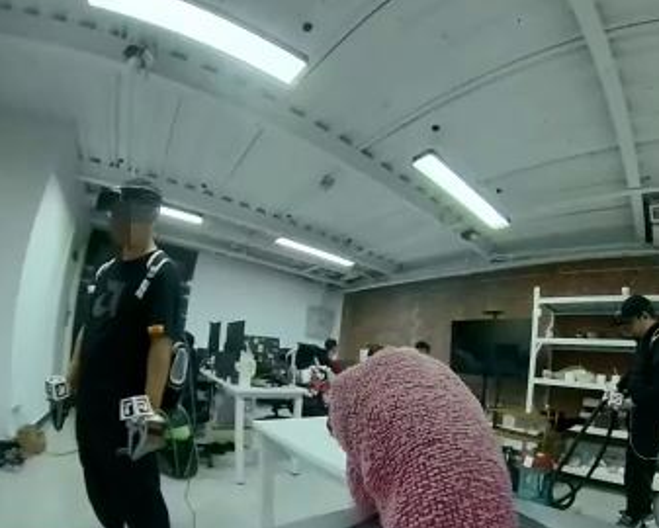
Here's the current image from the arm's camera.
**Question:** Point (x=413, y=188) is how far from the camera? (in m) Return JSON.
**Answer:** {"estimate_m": 3.10}

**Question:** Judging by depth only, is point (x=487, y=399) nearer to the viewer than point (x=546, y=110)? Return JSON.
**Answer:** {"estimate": false}

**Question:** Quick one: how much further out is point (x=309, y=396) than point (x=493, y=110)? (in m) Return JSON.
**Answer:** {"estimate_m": 1.17}

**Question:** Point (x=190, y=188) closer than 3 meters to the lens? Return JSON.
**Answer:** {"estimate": false}

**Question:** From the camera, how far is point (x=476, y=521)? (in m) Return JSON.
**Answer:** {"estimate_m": 0.04}

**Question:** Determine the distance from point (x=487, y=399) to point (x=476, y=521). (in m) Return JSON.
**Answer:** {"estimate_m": 3.85}

